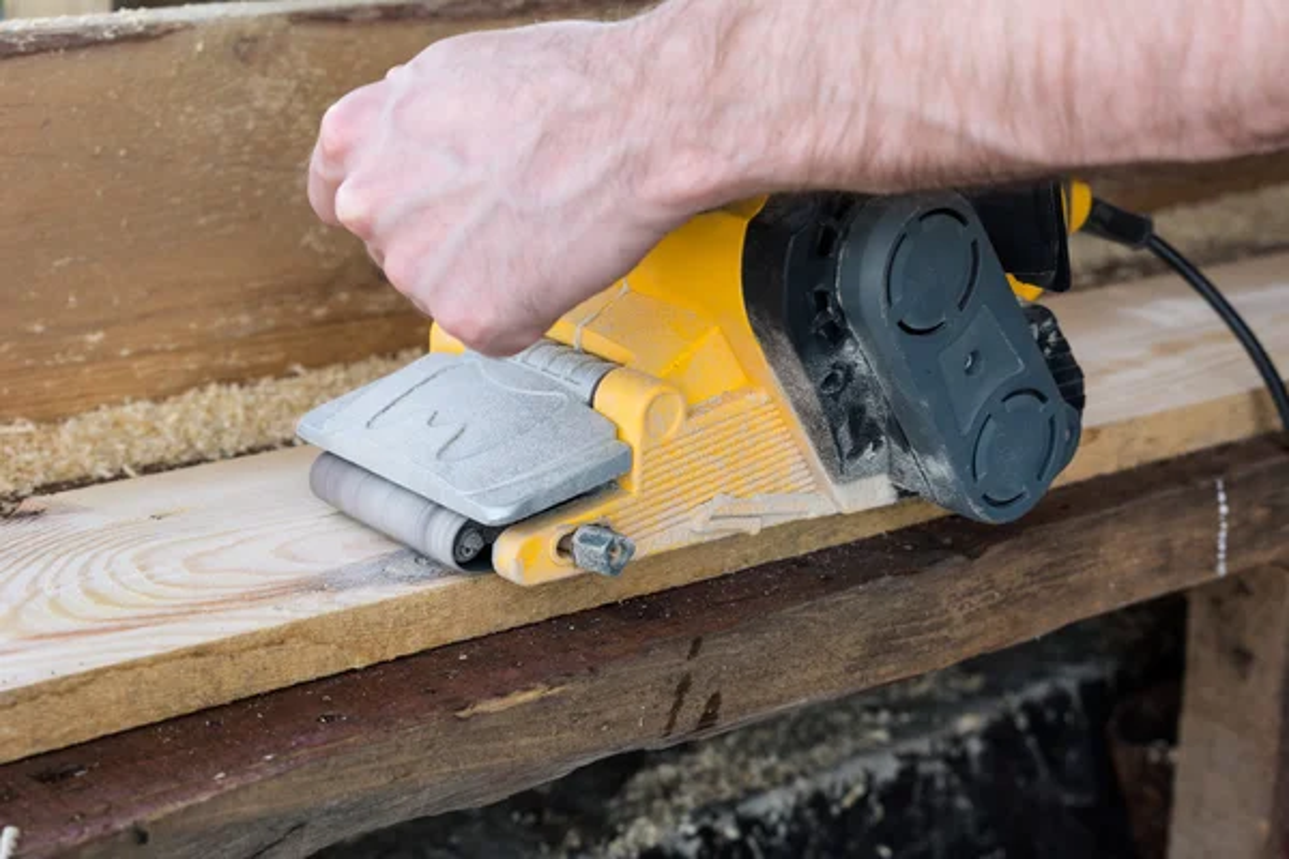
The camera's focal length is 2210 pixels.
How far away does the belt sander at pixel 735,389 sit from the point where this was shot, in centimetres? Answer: 83.4 cm.
